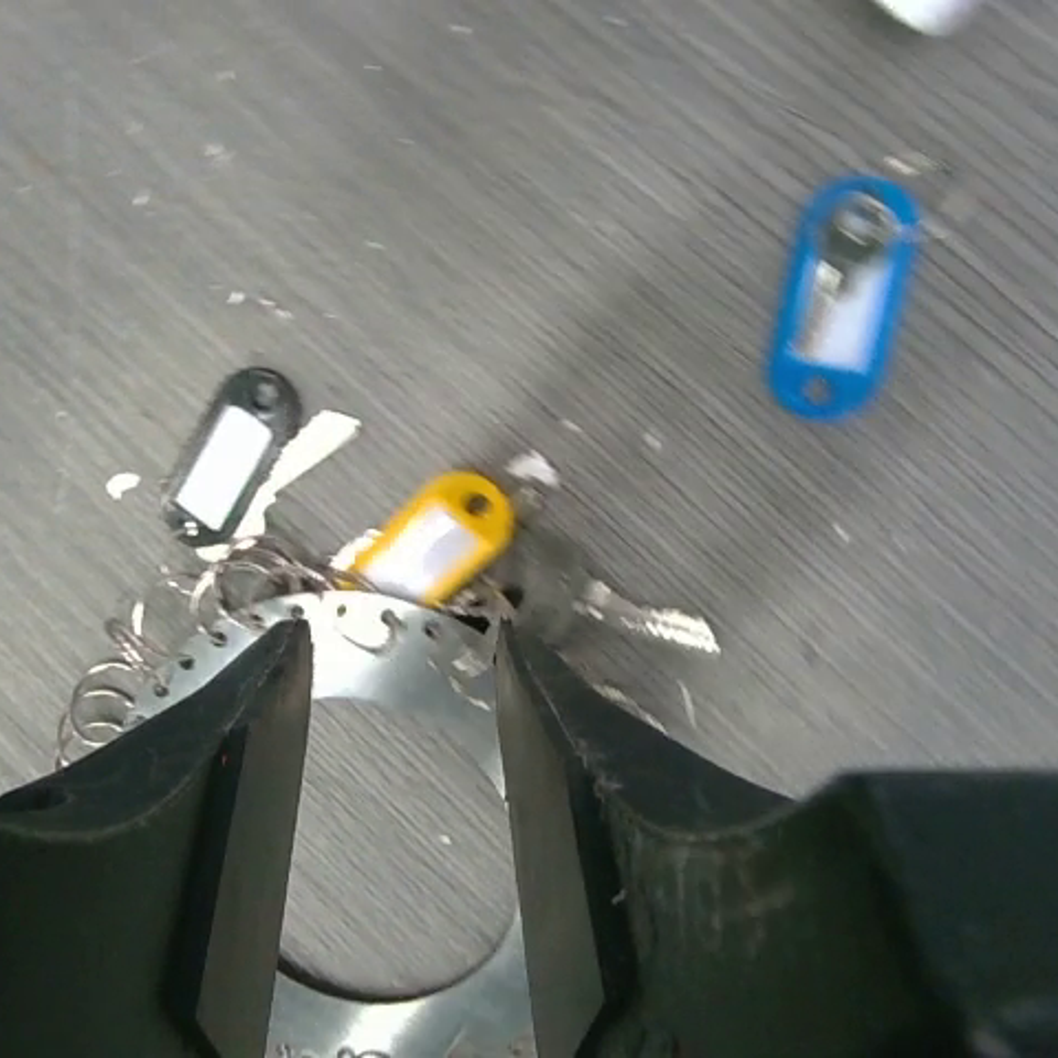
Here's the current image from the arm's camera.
If you sort the blue tag at 825,369 and the yellow-tagged key at 452,530 by negative x ascending, which is at index 0, the yellow-tagged key at 452,530 or the blue tag at 825,369?
Answer:
The blue tag
After flipping this image so left swaps with right, is the blue tag at 825,369 on the left or right?
Answer:
Left
